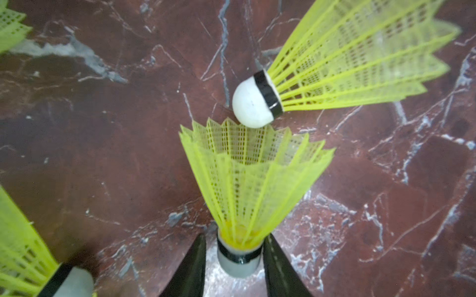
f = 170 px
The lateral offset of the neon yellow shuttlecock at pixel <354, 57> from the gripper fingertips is 46mm to the right.
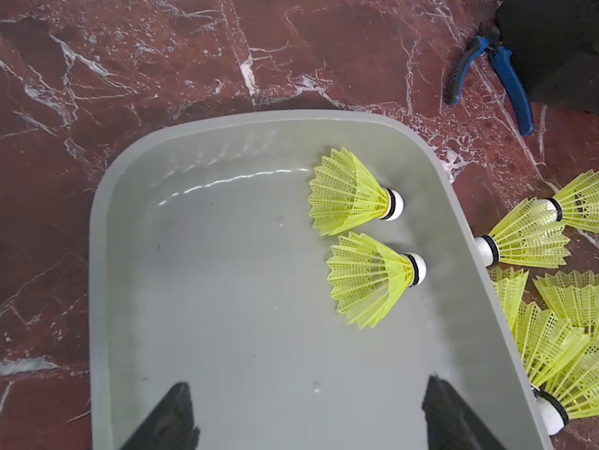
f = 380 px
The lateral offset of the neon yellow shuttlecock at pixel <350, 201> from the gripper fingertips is 31mm to the right.
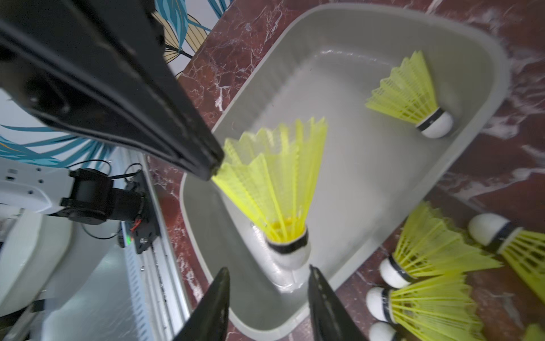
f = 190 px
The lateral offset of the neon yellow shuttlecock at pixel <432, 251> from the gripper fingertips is 130mm to the right.
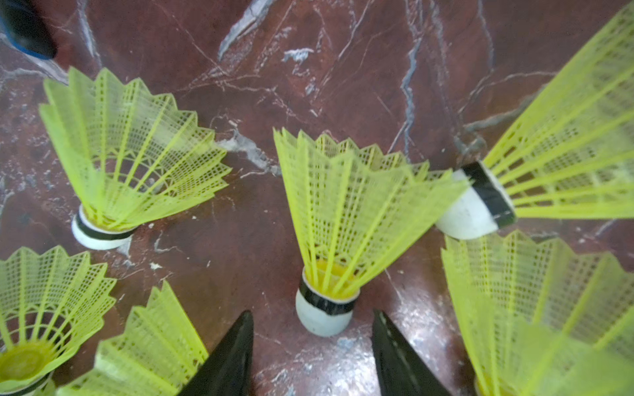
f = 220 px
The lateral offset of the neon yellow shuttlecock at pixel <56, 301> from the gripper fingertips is 152mm to the left.
